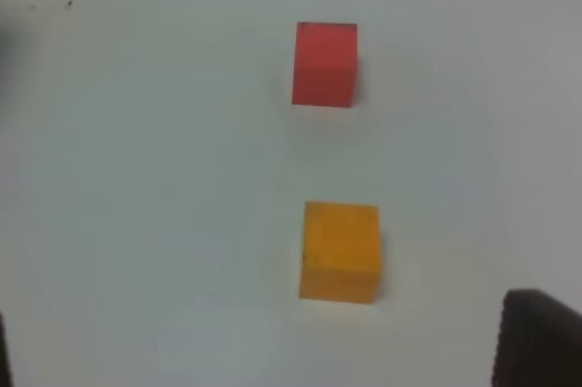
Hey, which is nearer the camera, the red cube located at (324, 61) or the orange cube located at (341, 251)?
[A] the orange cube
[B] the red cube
[A] the orange cube

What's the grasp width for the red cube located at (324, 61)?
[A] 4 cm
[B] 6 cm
[A] 4 cm

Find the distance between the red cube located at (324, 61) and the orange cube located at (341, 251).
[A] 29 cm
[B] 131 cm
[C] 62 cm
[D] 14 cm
[D] 14 cm

